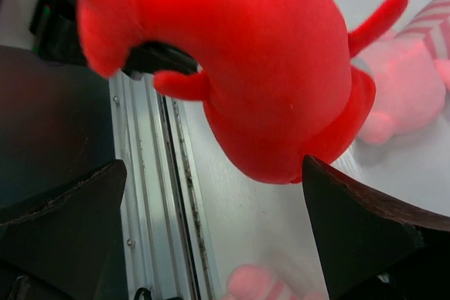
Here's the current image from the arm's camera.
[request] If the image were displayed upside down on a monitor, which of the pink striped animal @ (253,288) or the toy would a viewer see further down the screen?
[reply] the toy
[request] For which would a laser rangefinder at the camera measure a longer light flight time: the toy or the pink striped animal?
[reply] the pink striped animal
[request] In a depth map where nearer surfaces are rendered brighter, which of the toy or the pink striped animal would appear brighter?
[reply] the toy
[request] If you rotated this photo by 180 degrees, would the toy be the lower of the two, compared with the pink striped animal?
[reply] yes
